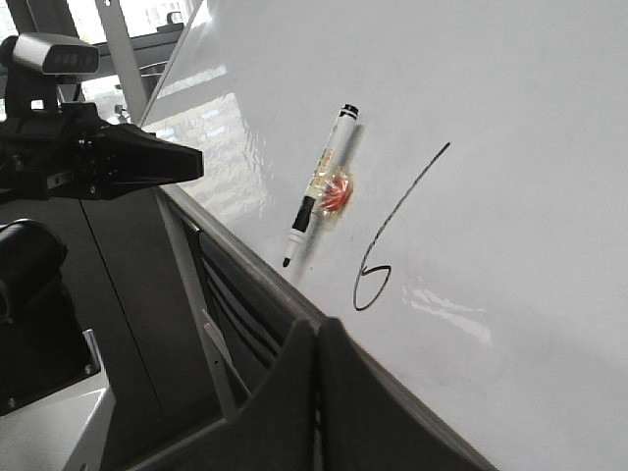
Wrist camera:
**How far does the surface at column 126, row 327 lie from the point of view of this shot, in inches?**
roughly 45.4 in

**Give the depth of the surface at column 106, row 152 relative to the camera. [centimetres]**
roughly 35.7 cm

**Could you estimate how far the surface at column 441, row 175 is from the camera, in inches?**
roughly 12.3 in

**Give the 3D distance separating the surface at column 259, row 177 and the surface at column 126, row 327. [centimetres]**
roughly 82.6 cm

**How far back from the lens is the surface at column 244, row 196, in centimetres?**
roughly 50.6 cm

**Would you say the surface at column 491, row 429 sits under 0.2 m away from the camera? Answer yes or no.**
no

